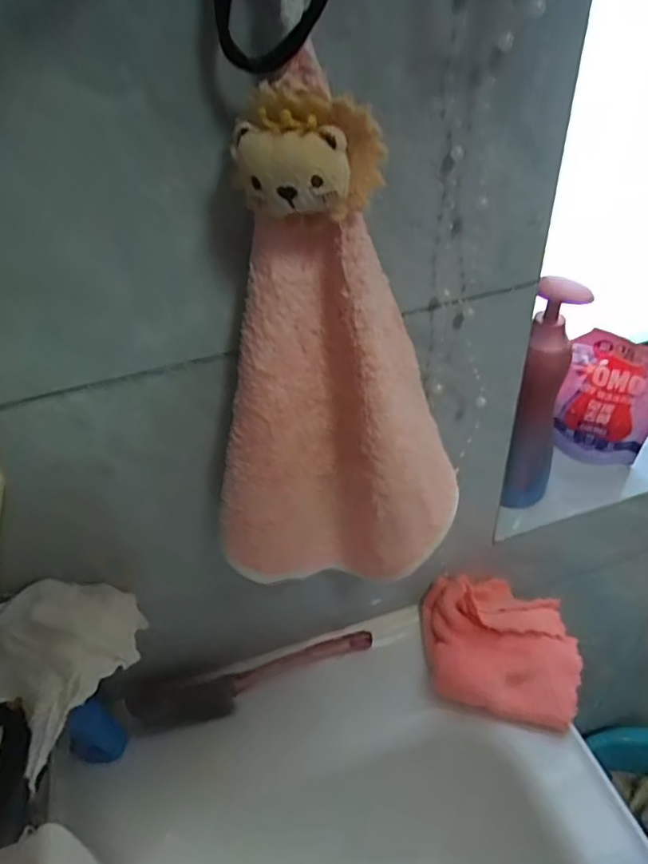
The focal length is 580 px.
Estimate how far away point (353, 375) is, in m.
0.33
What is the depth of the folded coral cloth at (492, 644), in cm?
56.2
